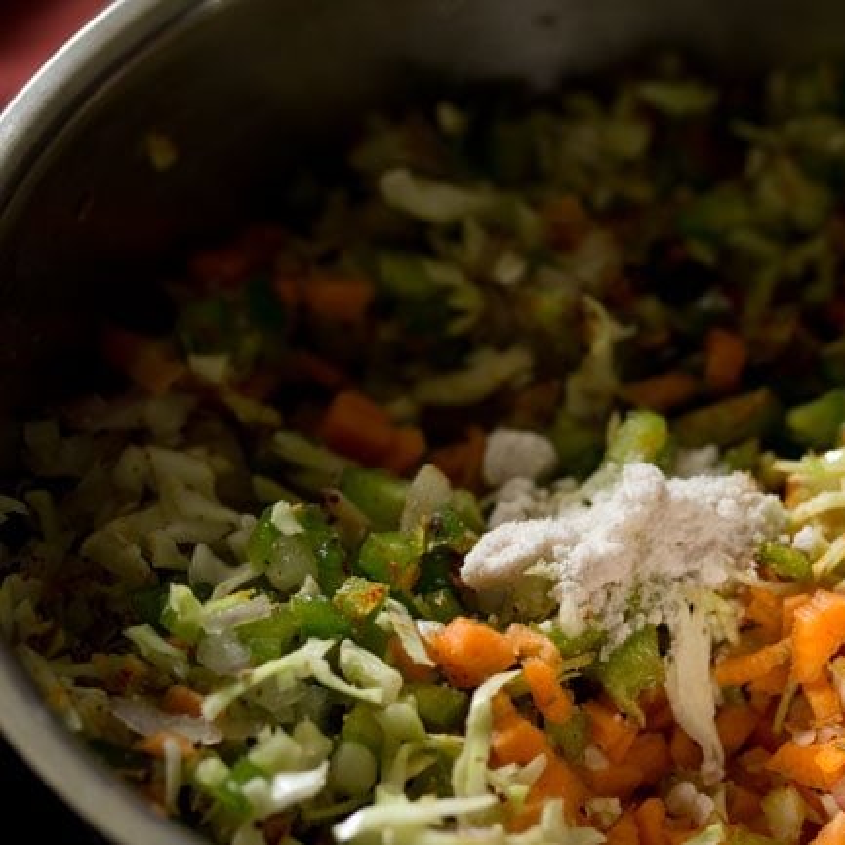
Q: Guess the length of the white salt granules seen at (633,545).
A: Estimated 4.3 cm.
Q: What's the grasp width for the shredded cabbage seen at (693,684)?
A: Looks like 0.6 cm.
Q: Estimate the real-world distance between the shredded cabbage seen at (693,684) and the white salt granules seen at (633,545).
A: Close to 2.0 cm.
Q: How far from the camera would you say the shredded cabbage seen at (693,684) is?
A: 31.3 cm, roughly.
